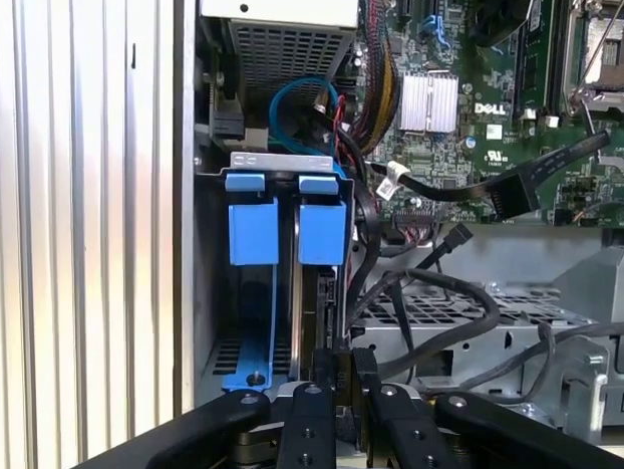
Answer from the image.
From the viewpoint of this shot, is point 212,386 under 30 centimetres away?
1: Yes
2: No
1
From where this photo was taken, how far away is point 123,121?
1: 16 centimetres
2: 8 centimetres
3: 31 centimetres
3
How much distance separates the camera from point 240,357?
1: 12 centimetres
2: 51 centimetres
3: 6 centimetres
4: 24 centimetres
4
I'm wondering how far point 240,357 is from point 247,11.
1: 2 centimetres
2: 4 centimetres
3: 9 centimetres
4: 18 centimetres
4
